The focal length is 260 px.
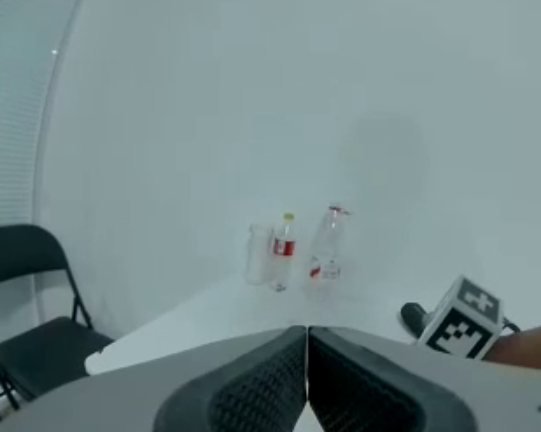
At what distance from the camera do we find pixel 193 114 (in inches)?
36.59

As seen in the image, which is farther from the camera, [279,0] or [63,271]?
[63,271]

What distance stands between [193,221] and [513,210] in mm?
1079

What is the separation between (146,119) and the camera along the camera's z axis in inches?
39.49

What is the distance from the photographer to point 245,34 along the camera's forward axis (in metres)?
0.847

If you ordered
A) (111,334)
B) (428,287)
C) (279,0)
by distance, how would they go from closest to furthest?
(428,287) < (279,0) < (111,334)

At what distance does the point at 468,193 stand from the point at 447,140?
174 mm

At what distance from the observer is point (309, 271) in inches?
31.72

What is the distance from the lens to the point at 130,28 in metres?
1.029

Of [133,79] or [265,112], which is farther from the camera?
[133,79]

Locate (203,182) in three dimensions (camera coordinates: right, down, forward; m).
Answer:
(-0.237, -0.117, 0.930)

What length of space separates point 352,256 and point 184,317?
50.5 cm

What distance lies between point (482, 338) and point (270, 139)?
772 mm

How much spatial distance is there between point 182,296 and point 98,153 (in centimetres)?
74.5

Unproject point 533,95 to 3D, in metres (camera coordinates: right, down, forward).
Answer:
(0.836, -0.384, 0.552)

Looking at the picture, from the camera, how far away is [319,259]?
0.773 metres

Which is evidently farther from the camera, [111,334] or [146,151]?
[111,334]

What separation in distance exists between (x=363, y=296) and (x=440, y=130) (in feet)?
1.888

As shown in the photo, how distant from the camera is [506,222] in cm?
62.4

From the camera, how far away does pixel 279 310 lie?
706 millimetres

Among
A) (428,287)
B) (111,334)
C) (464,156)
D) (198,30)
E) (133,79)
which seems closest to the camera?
(464,156)

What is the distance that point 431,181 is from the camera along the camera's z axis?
2.272 feet

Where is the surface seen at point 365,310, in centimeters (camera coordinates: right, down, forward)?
(28.1, 29.2, 74.8)
